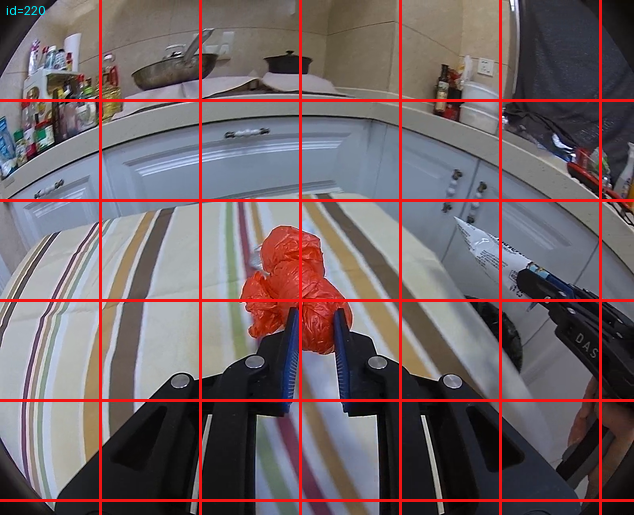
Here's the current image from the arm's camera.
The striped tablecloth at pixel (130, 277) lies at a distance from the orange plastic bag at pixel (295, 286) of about 244 mm.
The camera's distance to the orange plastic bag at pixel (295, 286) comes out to 126 mm.
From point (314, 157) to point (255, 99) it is 261 mm.
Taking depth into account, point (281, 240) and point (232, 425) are 113 mm apart.
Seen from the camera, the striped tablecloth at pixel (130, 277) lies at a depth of 235 mm.
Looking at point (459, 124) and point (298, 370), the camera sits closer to point (298, 370).
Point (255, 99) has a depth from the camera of 503 mm.
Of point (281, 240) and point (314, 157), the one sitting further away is point (314, 157).
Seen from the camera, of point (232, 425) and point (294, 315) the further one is point (294, 315).
